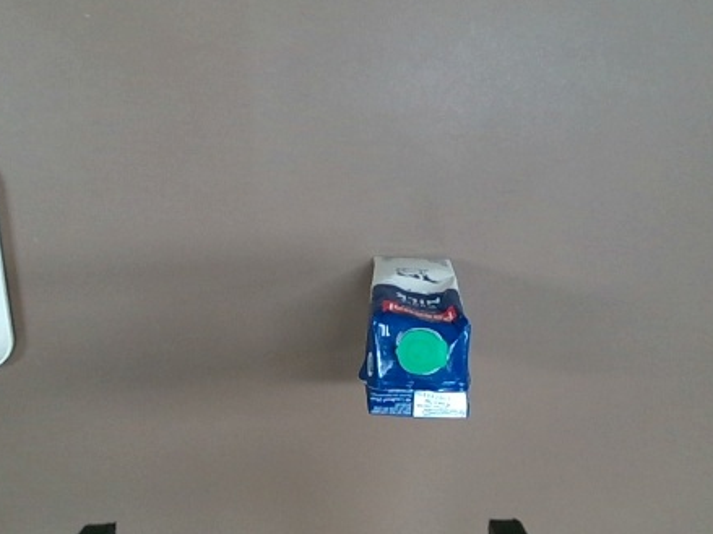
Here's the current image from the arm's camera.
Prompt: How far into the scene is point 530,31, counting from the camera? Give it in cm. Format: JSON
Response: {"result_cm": 58.5}

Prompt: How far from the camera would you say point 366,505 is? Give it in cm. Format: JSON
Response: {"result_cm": 67.1}

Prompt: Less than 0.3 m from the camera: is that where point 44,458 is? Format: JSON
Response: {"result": false}

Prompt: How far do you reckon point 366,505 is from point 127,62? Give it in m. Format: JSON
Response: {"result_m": 0.512}

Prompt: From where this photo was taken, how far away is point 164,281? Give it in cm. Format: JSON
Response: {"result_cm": 63.3}

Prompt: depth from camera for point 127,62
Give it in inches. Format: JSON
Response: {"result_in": 23.5}

